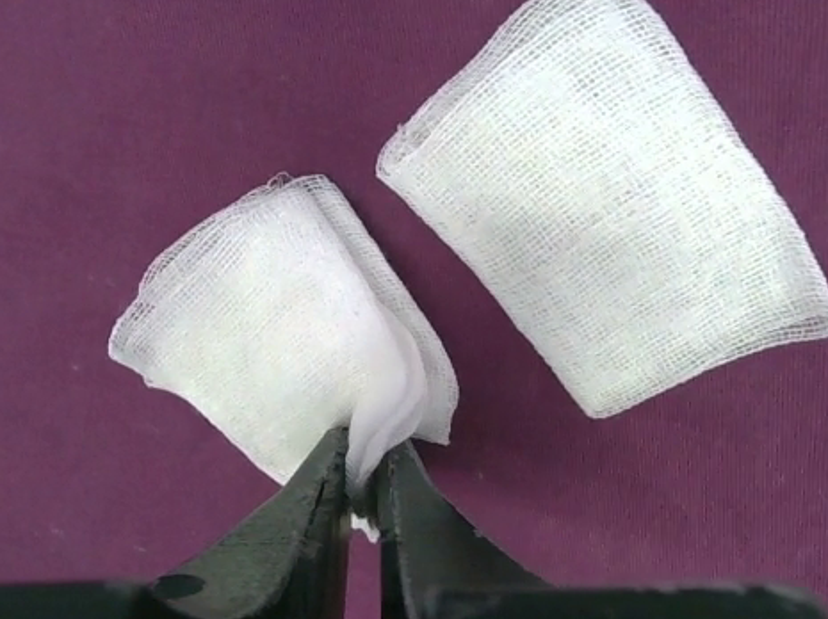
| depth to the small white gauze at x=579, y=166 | 0.116 m |
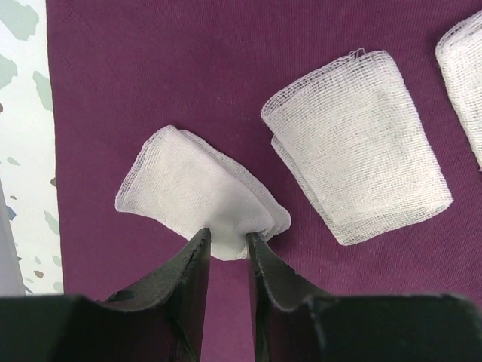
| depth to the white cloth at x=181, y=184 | 0.135 m |
